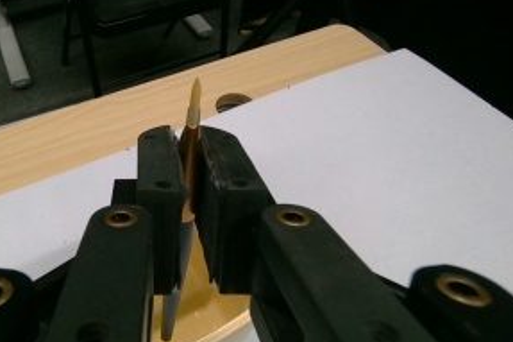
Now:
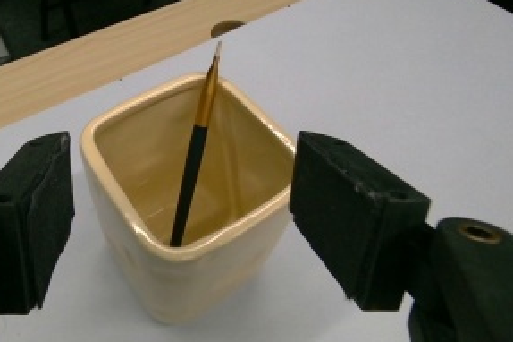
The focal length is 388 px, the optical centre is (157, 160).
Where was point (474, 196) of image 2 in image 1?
hidden
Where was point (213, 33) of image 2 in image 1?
[218, 107]
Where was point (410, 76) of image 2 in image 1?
[395, 166]
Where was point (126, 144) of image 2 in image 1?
hidden
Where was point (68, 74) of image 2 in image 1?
[83, 135]
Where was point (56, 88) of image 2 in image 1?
[70, 149]
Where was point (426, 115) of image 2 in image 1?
[405, 208]
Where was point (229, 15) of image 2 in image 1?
[235, 87]
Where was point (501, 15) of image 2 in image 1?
[486, 110]
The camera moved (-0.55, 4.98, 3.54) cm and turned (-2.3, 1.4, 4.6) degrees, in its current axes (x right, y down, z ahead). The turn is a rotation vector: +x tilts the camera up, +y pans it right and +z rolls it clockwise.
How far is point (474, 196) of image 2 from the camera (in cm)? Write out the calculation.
Match in image 1: hidden, so can't triangulate
Depth ~ 28.2 cm
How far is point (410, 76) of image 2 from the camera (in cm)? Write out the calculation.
Match in image 1: (395, 166)
Lens distortion: small
Without the rotation = (395, 166) rotated by (2.3, -1.4, -4.6) degrees = (382, 132)
Shift in y = 132 - 76 = 56 px
Pixels from centre = 132 - 160 = -28 px
Depth = (focal length * move down - pixels from centre * move ahead) / shift = (388 * 4.98 - (-28) * 3.54) / 56 = (1932.24 - (-99.12)) / 56 = 2031.36 / 56 = 36.3 cm
